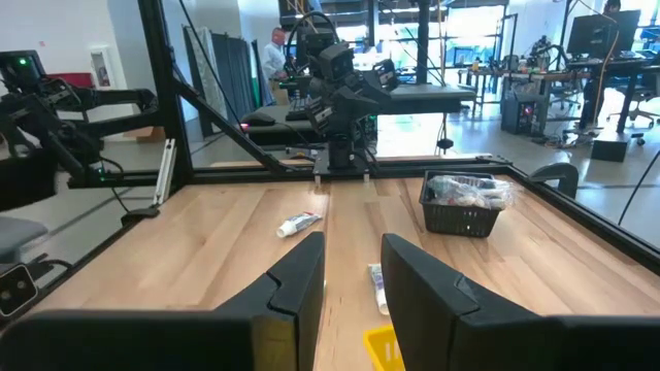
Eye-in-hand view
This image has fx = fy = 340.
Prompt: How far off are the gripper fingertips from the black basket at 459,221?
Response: 40.6 centimeters

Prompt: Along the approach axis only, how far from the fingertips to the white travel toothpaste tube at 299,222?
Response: 38.4 centimeters

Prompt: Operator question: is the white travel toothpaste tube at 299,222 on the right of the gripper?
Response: no

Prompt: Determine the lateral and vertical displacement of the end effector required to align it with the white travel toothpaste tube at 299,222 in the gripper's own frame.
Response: left by 5.5 centimeters, down by 18.3 centimeters

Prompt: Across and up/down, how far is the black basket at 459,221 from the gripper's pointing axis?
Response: right by 17.6 centimeters, down by 15.5 centimeters

